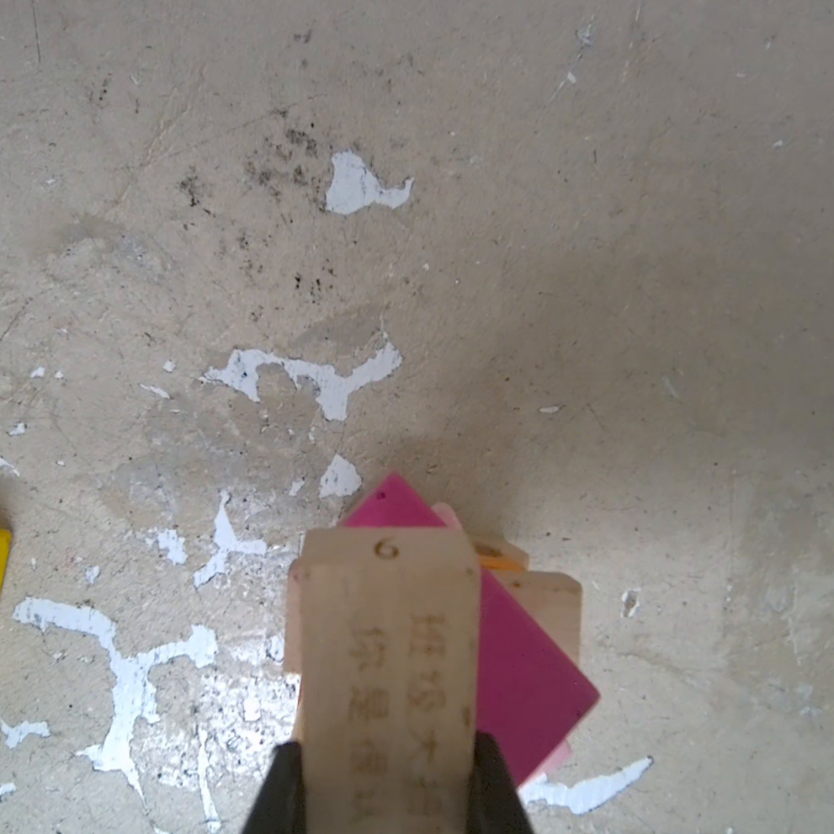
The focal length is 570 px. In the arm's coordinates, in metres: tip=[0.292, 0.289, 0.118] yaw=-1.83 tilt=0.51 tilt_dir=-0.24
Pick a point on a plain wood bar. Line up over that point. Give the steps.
Plain wood bar: pixel (385, 634)
Where the gripper would land: (365, 779)
Gap right in the picture ≈ 0.002 m
Gap up in the picture ≈ 0.026 m
Picture right, in the arm's axes = (cos(yaw), sin(yaw)) = (cos(-1.83), sin(-1.83)) = (-0.256, -0.967)
Picture up, in the arm's axes = (-sin(yaw), cos(yaw)) = (0.967, -0.256)
Move = gap right · picture right + gap up · picture up = 0.002 · (-0.256, -0.967) + 0.026 · (0.967, -0.256) = (0.025, -0.009) m
New position = tip + move = (0.292, 0.289) + (0.025, -0.009) = (0.317, 0.280) m
Distance to move = √(0.025² + (-0.009)²) = 0.027 m
Lined up to begin with (within 0.02 m)? 0.027 ≥ 0.02, so no
